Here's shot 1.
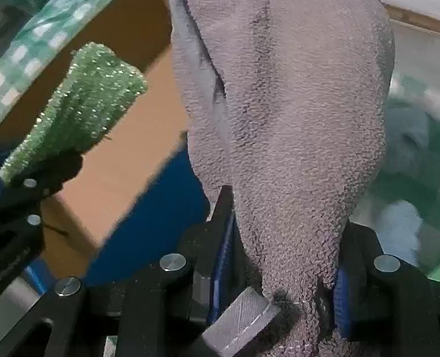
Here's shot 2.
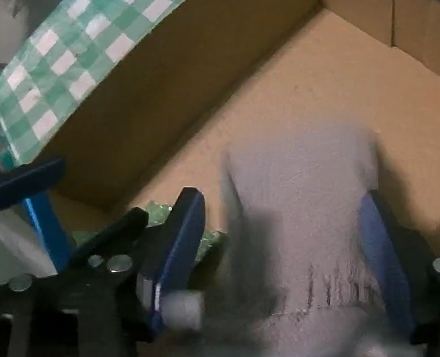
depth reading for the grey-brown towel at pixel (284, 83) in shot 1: 10.2 centimeters.
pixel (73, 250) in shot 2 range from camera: 22.2 centimeters.
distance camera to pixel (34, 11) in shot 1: 64.5 centimeters.
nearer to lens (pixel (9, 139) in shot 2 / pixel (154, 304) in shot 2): Pixel (154, 304) in shot 2.
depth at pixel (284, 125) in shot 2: 29.1 centimeters.
